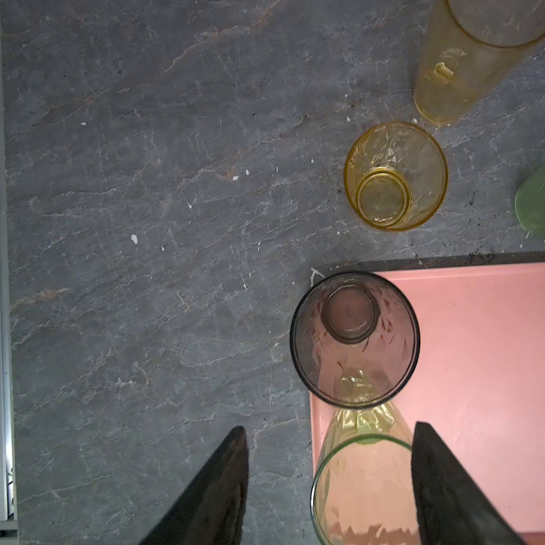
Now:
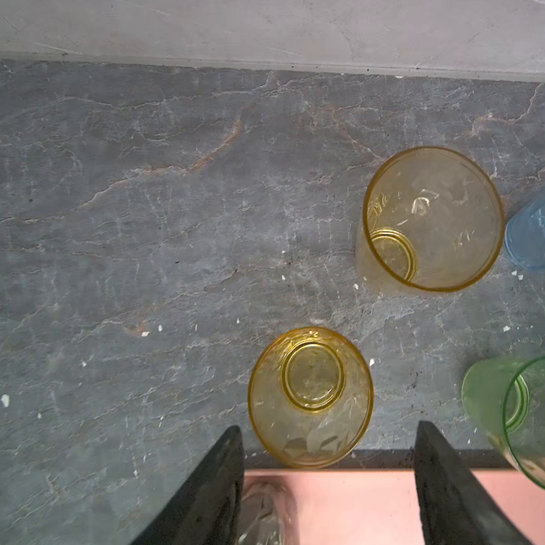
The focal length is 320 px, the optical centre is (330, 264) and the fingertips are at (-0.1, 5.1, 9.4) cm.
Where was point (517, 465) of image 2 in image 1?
out of view
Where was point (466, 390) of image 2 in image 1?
[518, 201]
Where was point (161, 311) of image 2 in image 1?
[246, 158]
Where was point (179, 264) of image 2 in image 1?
[255, 116]
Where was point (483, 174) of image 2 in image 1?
out of view
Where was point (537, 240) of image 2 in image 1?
out of view
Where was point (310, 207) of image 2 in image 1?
[367, 51]
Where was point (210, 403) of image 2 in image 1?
[297, 230]
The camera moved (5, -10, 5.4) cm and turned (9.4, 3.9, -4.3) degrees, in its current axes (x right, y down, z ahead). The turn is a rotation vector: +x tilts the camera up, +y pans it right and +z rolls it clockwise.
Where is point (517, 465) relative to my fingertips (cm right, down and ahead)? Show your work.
Match in image 1: out of view, so can't triangulate
Depth by eye ≈ 21.3 cm
Right of the camera ≈ 12.4 cm
Down from the camera ≈ 12.5 cm
From the fingertips = (right, down, depth) − fingertips = (12.4, 12.5, 21.3) − (-0.1, 5.1, 9.4) = (12.5, 7.4, 11.9) cm
If I closed now, would that point be between the fingertips? no
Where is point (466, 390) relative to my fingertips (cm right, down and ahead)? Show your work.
Match in image 1: (518, 201)
Lens distortion: small, but non-square pixels can throw off triangulation
Depth by eye ≈ 28.8 cm
Right of the camera ≈ 12.2 cm
Down from the camera ≈ 10.6 cm
From the fingertips = (right, down, depth) − fingertips = (12.2, 10.6, 28.8) − (-0.1, 5.1, 9.4) = (12.3, 5.5, 19.4) cm
If I closed now, would that point be between the fingertips? no
